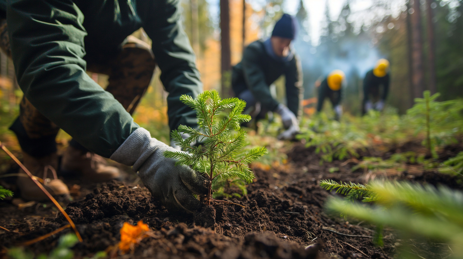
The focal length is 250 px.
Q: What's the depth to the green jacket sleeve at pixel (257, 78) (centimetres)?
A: 162.4 cm
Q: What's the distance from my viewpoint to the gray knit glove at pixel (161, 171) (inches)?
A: 20.2 in
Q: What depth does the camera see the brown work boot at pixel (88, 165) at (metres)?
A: 0.920 m
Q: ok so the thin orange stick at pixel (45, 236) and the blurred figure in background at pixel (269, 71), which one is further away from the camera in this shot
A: The blurred figure in background
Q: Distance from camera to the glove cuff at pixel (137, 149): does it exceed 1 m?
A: Nope
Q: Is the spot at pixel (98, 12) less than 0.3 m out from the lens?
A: Nope
